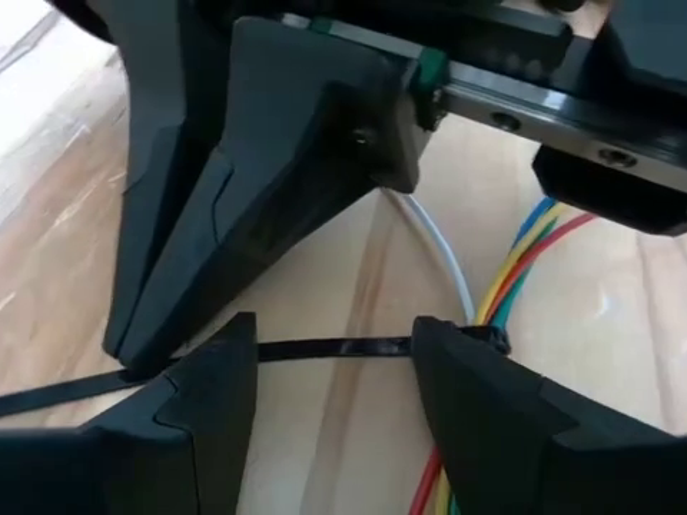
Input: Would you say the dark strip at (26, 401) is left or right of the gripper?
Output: Left
